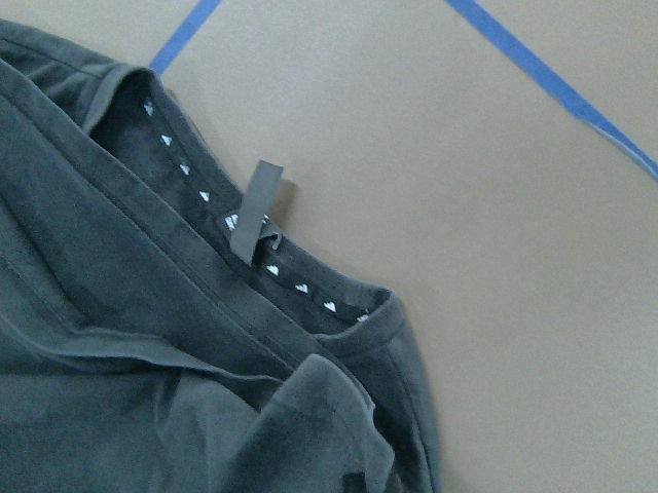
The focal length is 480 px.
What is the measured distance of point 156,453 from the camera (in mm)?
253

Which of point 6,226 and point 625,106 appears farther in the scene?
point 6,226

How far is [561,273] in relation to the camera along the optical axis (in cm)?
24.7

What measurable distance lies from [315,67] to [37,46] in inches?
6.49

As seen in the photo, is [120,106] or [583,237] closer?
[583,237]

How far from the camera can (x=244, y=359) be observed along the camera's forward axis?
0.810ft

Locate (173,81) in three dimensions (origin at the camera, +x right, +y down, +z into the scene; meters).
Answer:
(-0.092, -0.096, 0.278)

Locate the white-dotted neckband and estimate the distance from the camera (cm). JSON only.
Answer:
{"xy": [299, 288], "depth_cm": 25.9}

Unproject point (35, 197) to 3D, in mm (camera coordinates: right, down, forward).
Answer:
(-170, -27, 273)

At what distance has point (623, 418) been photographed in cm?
24.4

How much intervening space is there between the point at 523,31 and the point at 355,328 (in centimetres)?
17.7

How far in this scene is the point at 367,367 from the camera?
24.8cm

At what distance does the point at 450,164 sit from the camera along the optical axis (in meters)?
0.25

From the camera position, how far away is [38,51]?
0.28 m

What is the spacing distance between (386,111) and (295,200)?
2.75 inches

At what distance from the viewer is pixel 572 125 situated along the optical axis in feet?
0.80

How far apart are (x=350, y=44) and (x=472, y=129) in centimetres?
8.1

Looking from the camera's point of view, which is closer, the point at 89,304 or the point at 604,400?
the point at 604,400
